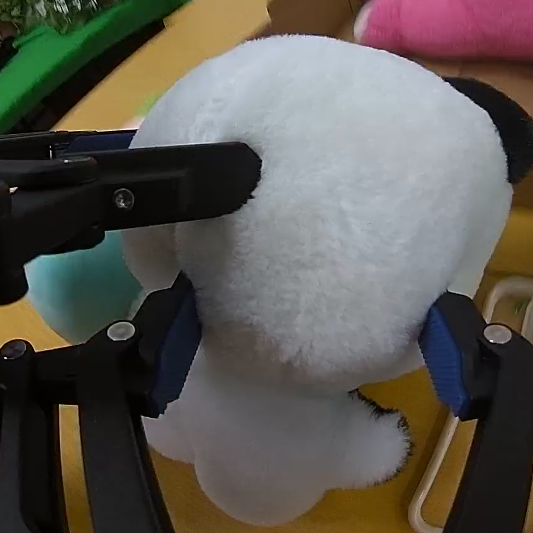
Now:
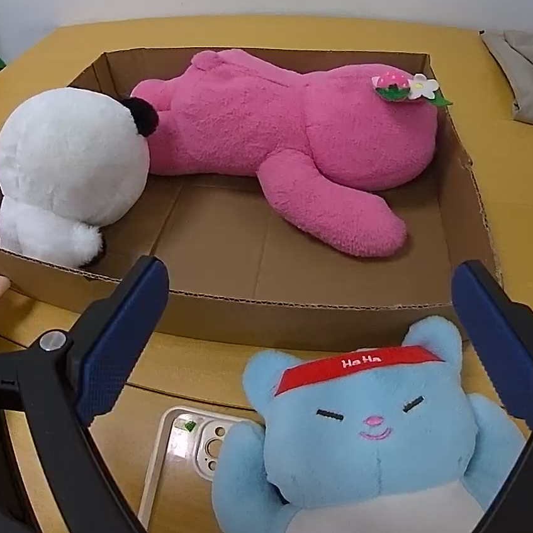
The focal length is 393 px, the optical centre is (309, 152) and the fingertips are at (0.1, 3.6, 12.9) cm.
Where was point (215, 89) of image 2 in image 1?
out of view
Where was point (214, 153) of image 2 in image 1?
[511, 26]
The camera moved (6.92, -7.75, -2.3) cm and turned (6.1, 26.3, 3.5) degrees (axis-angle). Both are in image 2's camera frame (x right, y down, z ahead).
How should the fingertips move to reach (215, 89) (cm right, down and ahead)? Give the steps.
In image 1: out of view, so can't triangulate
Depth by eye ≈ 35.4 cm
Right of the camera ≈ -8.7 cm
Down from the camera ≈ -5.9 cm
Offset = (right, down, depth) - fingertips = (-8.7, -5.9, 35.4) - (0.1, 3.6, 12.9) = (-8.8, -9.5, 22.5) cm
Would closing now pinch that exact spot? no
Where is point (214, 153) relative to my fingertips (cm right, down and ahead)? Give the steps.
In image 1: (511, 26)
Lens distortion: too large to triangulate
Depth by eye ≈ 35.7 cm
Right of the camera ≈ -8.8 cm
Down from the camera ≈ 0.2 cm
Offset = (right, down, depth) - fingertips = (-8.8, 0.2, 35.7) - (0.1, 3.6, 12.9) = (-8.9, -3.4, 22.8) cm
Would closing now pinch that exact spot? no
